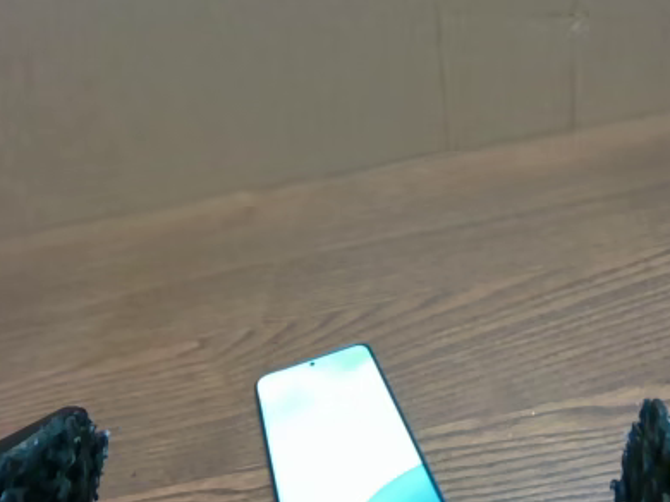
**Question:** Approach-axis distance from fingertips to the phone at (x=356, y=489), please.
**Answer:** 0.118 metres forward.

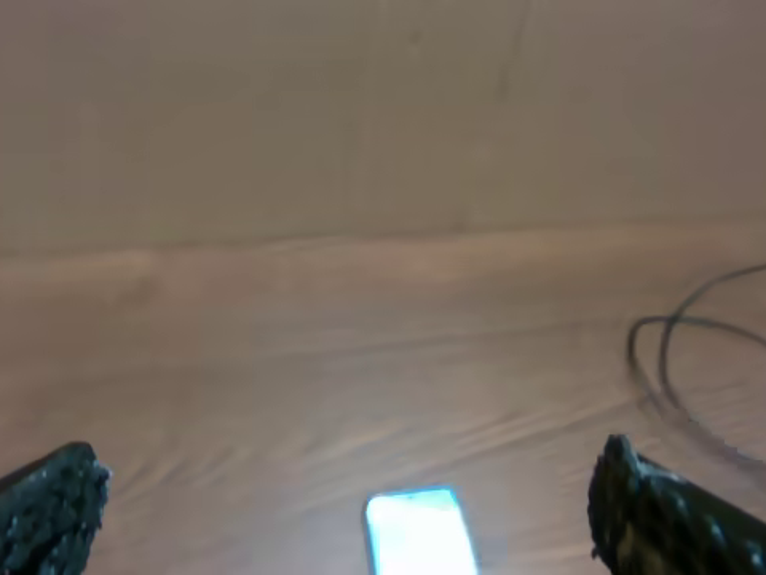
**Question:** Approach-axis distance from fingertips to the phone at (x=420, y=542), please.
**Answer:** 0.200 metres forward.

